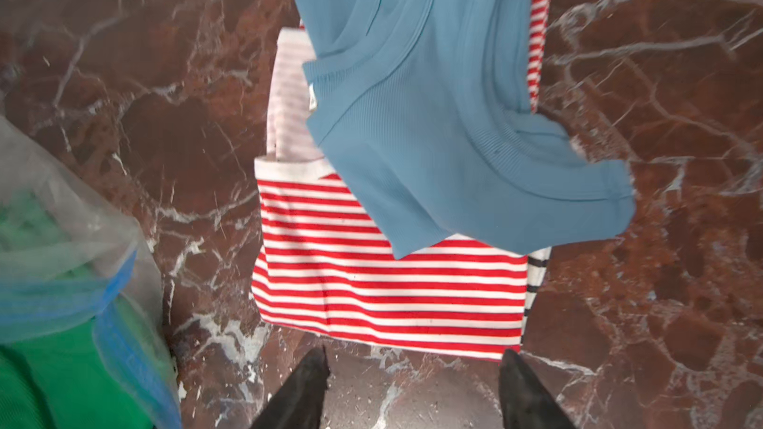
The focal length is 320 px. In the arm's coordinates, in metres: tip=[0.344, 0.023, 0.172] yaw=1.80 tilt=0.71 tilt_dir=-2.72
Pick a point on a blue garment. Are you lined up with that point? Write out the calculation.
Blue garment: at (433, 140)
Where the gripper would land if lowered straight down: (440, 305)
Offset right in the image ≈ 0.000 m
Offset up in the image ≈ 0.096 m
Image right, in the arm's axes = (cos(yaw), sin(yaw)) = (cos(1.80), sin(1.80)) = (-0.227, 0.974)
Image up, in the arm's axes = (-sin(yaw), cos(yaw)) = (-0.974, -0.227)
Move = offset right × image right + offset up × image up = 0.000 × (-0.227, 0.974) + 0.096 × (-0.974, -0.227) = (-0.094, -0.022) m
Goal = tip + move = (0.344, 0.023) + (-0.094, -0.022) = (0.250, 0.001) m
Length of the move = √((-0.094)² + (-0.022)²) = 0.097 m
Lined up (within 0.02 m)? 0.097 ≥ 0.02, so no
